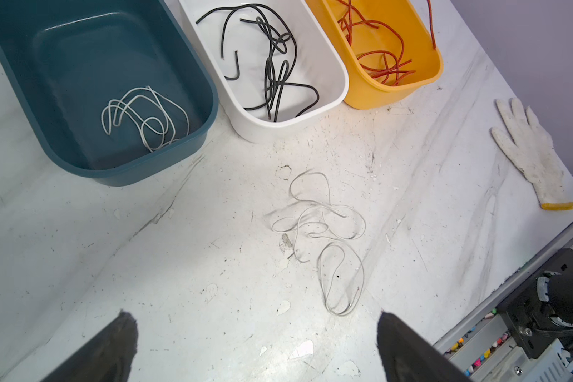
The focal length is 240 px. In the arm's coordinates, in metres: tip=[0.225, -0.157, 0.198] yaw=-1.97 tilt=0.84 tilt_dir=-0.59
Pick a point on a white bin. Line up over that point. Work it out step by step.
White bin: pixel (319, 71)
Spot straight below the gripper: (221, 303)
Gap right in the image ≈ 0.121 m
Gap up in the image ≈ 0.282 m
Image right, in the arm's axes = (cos(yaw), sin(yaw)) = (cos(-1.97), sin(-1.97)) = (-0.389, -0.921)
Image up, in the arm's axes = (-sin(yaw), cos(yaw)) = (0.921, -0.389)
Move = gap right × image right + gap up × image up = 0.121 × (-0.389, -0.921) + 0.282 × (0.921, -0.389) = (0.213, -0.221) m
New position = tip + move = (0.225, -0.157) + (0.213, -0.221) = (0.438, -0.378) m
Length of the move = √(0.213² + (-0.221)²) = 0.307 m
Lined up before moving (within 0.02 m)? 0.307 ≥ 0.02, so no
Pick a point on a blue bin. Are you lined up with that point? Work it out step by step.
Blue bin: pixel (88, 39)
Spot straight below the gripper: (221, 303)
Gap right in the image ≈ -0.183 m
Gap up in the image ≈ 0.291 m
Image right, in the arm's axes = (cos(yaw), sin(yaw)) = (cos(-1.97), sin(-1.97)) = (-0.389, -0.921)
Image up, in the arm's axes = (-sin(yaw), cos(yaw)) = (0.921, -0.389)
Move = gap right × image right + gap up × image up = -0.183 × (-0.389, -0.921) + 0.291 × (0.921, -0.389) = (0.339, 0.055) m
New position = tip + move = (0.225, -0.157) + (0.339, 0.055) = (0.564, -0.102) m
Length of the move = √(0.339² + 0.055²) = 0.343 m
Lined up (within 0.02 m)? 0.343 ≥ 0.02, so no
